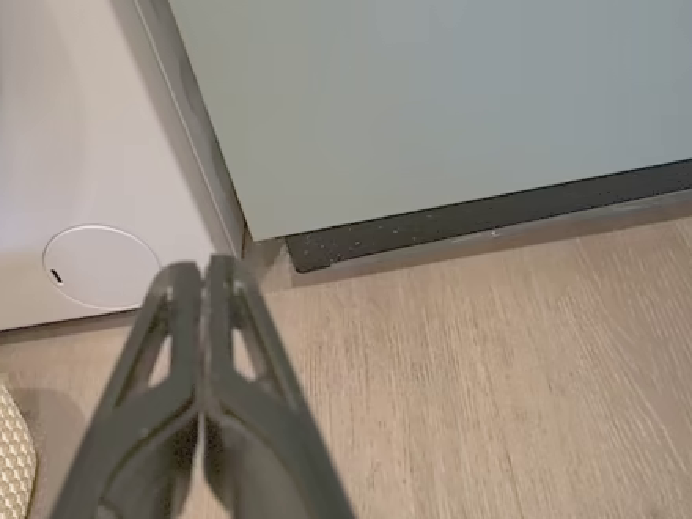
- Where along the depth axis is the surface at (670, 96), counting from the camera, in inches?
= 25.6
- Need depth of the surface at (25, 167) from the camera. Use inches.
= 24.9
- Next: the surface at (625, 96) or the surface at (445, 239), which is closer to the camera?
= surface at (625, 96)
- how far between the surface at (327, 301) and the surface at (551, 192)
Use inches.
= 8.9
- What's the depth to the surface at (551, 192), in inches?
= 28.2
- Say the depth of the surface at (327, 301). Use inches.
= 30.3
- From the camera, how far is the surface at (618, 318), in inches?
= 27.6
